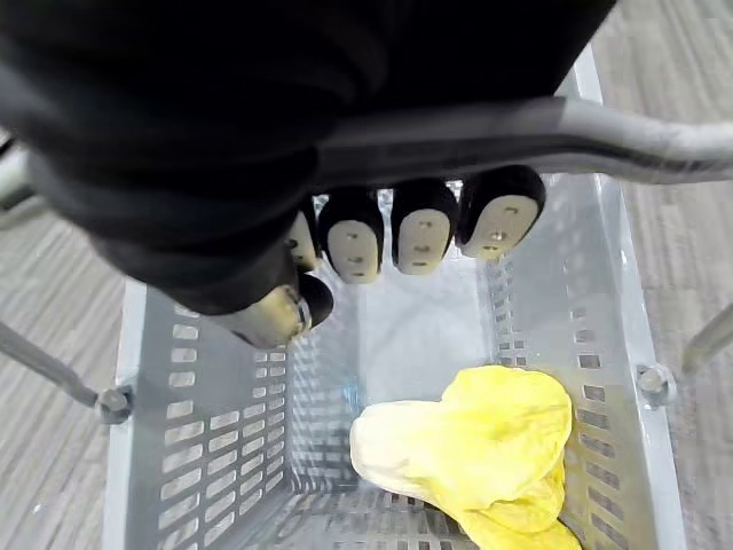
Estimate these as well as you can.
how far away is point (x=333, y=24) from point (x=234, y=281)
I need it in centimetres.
4.5 centimetres
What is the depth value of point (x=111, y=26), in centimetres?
3.6 centimetres
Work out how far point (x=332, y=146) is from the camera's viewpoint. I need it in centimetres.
6.5 centimetres
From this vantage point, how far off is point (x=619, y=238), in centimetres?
15.6 centimetres
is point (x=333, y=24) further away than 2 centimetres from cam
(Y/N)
Y
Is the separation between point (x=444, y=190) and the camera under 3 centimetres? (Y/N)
N
